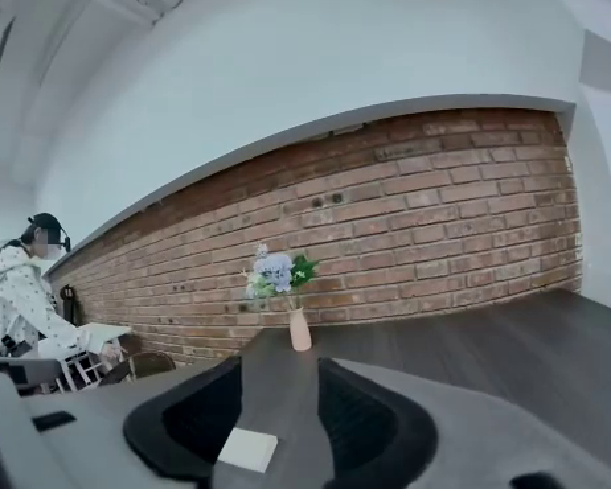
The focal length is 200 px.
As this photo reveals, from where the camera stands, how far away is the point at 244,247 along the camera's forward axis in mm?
777

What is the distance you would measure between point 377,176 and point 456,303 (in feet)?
1.69

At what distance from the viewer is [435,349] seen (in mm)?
427

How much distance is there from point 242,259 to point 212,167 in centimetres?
38.4

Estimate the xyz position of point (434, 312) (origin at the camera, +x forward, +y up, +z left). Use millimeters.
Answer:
(623, -227, -455)

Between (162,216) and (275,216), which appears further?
(162,216)

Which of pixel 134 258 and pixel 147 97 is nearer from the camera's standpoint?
pixel 147 97

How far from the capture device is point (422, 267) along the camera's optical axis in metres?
0.63

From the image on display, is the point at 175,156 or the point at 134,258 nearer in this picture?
the point at 175,156

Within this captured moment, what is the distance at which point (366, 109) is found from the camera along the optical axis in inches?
20.90

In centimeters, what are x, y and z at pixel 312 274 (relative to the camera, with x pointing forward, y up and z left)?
(54.5, -8.1, -2.1)

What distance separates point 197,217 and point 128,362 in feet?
2.83

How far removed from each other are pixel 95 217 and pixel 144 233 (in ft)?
1.41

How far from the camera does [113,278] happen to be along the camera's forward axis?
1.04m

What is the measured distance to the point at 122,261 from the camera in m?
1.00

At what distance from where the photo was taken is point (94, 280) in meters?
1.13

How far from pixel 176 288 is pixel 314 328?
0.72 m

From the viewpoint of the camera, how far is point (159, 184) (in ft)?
2.31

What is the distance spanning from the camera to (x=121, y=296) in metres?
1.02

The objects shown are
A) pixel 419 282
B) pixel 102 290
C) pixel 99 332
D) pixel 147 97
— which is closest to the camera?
pixel 419 282

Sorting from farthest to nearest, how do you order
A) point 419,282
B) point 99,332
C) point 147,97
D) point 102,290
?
point 102,290, point 99,332, point 147,97, point 419,282

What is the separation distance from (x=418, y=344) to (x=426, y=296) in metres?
0.21

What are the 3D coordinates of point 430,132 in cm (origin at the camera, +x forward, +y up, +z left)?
(60.6, 38.7, -43.6)
